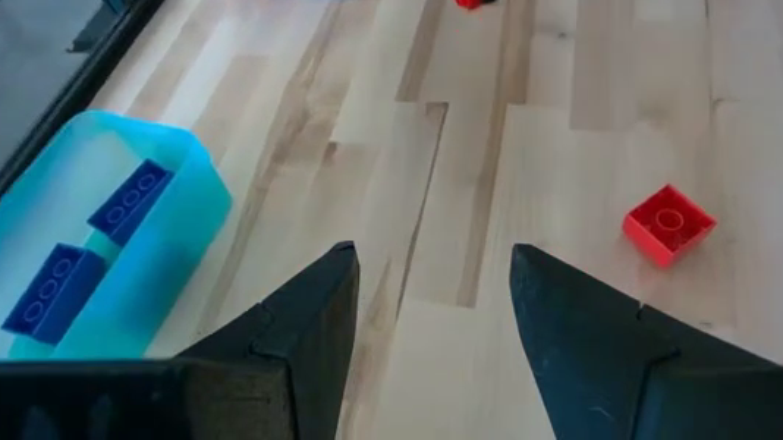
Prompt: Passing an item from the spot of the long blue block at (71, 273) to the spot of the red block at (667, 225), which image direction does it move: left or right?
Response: right

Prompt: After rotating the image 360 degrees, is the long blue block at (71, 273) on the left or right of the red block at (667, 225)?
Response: left

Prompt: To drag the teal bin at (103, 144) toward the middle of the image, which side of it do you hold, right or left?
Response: right

